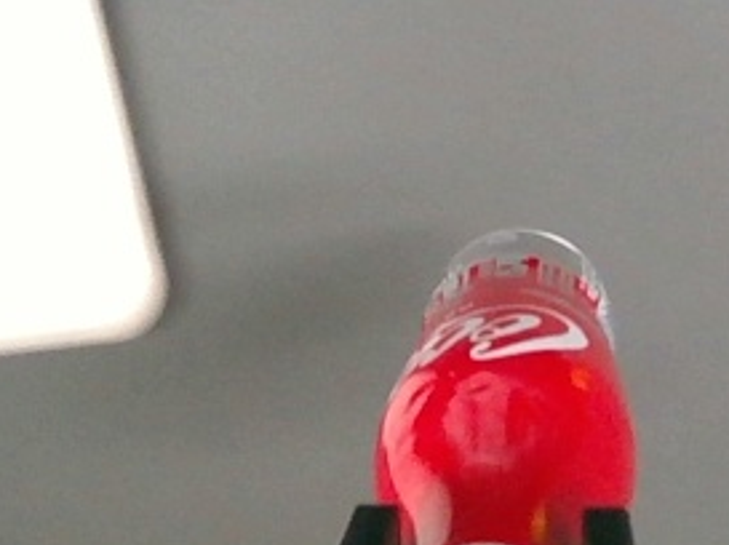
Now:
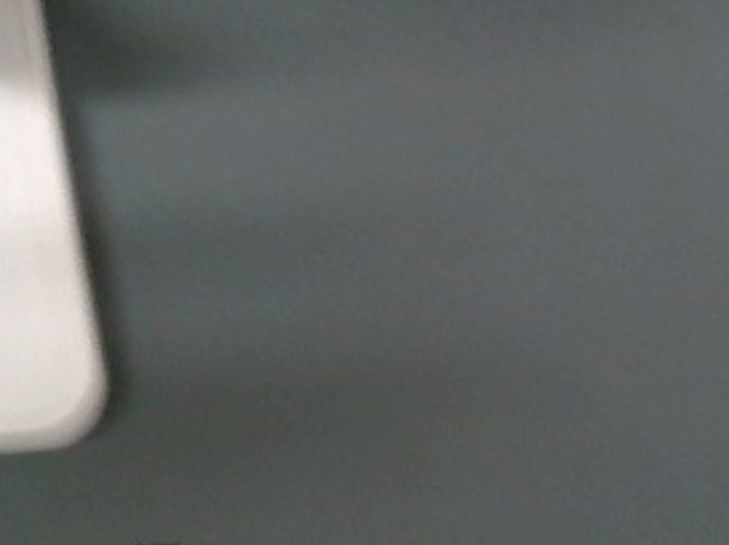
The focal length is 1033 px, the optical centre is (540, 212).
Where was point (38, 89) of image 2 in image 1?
[85, 13]
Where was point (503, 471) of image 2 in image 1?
hidden
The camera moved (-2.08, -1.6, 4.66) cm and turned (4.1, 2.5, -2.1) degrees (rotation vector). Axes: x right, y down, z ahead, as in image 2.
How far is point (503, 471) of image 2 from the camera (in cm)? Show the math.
Match in image 1: hidden, so can't triangulate
Depth ≈ 49.6 cm
